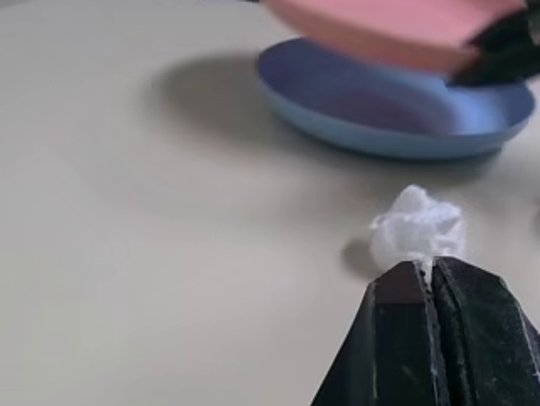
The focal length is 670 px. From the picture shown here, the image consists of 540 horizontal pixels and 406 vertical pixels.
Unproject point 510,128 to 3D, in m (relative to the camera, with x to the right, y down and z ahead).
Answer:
(0.145, -0.045, 0.384)

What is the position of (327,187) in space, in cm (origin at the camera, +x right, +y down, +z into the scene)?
(3.2, -0.8, 36.1)

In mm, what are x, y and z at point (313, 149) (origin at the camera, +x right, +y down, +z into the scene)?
(27, -32, 401)

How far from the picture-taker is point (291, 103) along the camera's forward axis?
39.4 centimetres

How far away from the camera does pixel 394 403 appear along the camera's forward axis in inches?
2.45

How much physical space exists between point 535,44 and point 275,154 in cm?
15.7

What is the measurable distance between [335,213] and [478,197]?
85 mm

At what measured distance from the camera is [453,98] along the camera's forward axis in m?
0.462

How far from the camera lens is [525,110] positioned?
1.361 ft

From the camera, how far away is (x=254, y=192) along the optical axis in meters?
0.352

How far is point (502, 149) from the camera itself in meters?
0.414

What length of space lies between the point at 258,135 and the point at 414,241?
0.153m

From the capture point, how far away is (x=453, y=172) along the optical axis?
38.3 centimetres

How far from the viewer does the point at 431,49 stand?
1.090 ft

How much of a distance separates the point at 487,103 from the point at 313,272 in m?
0.225

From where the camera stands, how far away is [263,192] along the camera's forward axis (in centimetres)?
35.2

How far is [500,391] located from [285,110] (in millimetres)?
348
